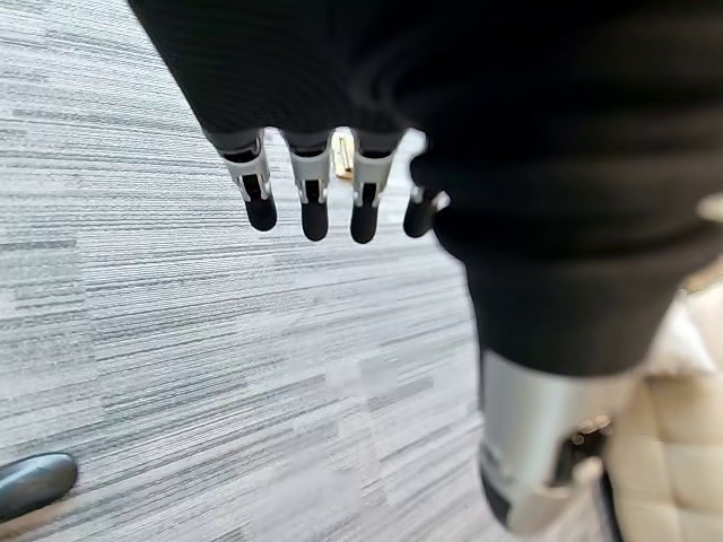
Given the spot at x=330, y=92 and the spot at x=149, y=253, return the one farther from the camera. Return JSON.
Answer:
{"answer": "spot at x=149, y=253"}
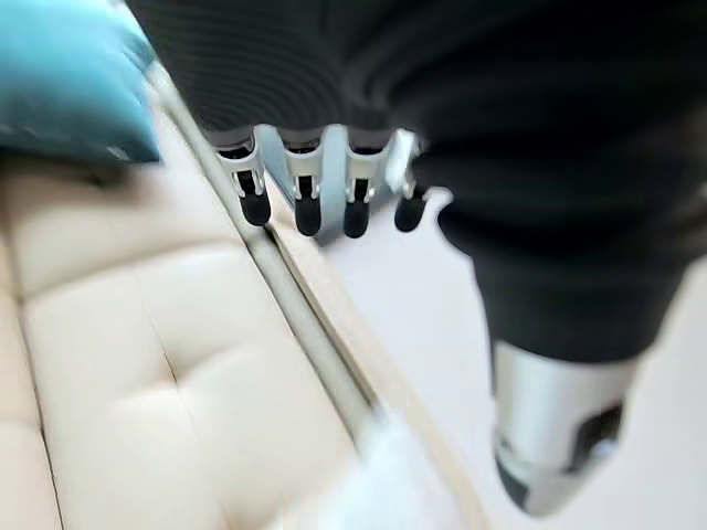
Given the spot at x=612, y=366 and the spot at x=546, y=490, return the one farther from the camera. Return JSON.
Answer:
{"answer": "spot at x=546, y=490"}
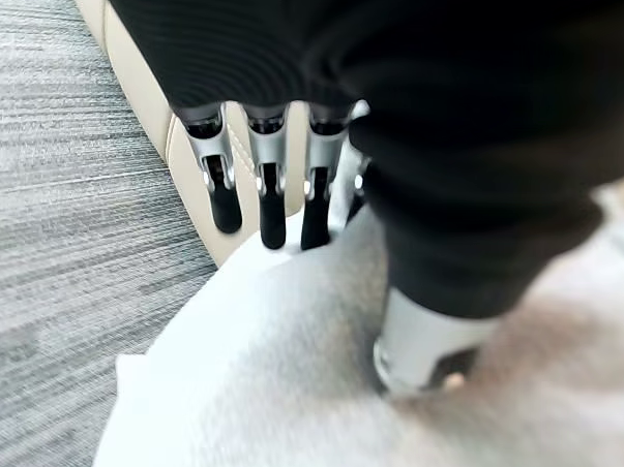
Given the spot at x=544, y=130 and the spot at x=177, y=375, return the one farther from the camera. Return JSON.
Answer:
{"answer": "spot at x=177, y=375"}
